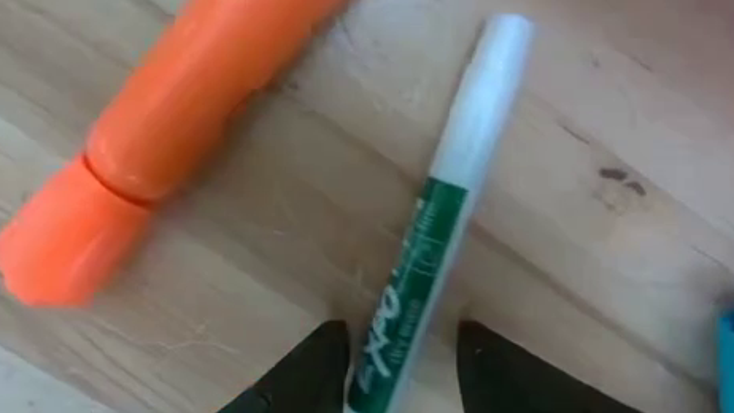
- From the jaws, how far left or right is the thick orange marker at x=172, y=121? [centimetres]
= left by 3.9
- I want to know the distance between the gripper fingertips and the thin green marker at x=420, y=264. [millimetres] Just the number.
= 21
